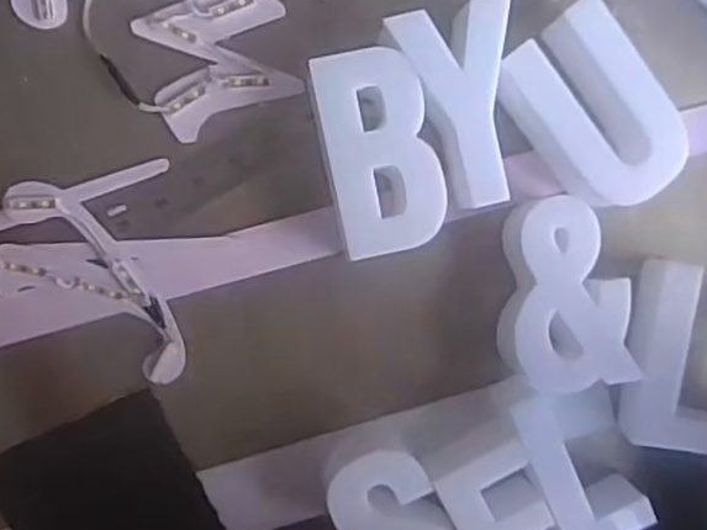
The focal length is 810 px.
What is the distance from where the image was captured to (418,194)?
45.4 centimetres

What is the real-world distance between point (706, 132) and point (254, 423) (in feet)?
1.142

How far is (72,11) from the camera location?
469 mm

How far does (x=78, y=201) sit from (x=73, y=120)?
1.84 inches

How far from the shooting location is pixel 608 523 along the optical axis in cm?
48.2

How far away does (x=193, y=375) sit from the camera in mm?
490

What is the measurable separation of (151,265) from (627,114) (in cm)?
28.5

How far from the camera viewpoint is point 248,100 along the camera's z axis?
482 millimetres

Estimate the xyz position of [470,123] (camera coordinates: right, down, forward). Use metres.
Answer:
(0.064, -0.076, 0.455)

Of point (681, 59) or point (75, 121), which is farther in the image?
point (681, 59)

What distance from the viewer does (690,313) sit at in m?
0.474

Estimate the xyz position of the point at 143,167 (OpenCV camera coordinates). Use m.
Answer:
(-0.123, -0.056, 0.481)

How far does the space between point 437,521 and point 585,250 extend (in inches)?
7.11

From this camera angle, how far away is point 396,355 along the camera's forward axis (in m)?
0.504

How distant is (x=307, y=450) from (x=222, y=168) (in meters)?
0.181

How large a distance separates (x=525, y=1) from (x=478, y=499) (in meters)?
0.297

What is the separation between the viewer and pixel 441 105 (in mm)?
454

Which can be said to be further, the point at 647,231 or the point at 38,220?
the point at 647,231

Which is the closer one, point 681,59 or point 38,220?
point 38,220

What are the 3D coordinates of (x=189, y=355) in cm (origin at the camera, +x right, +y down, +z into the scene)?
(-10.0, 5.6, 48.9)

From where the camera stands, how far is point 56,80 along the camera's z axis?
47.3 centimetres
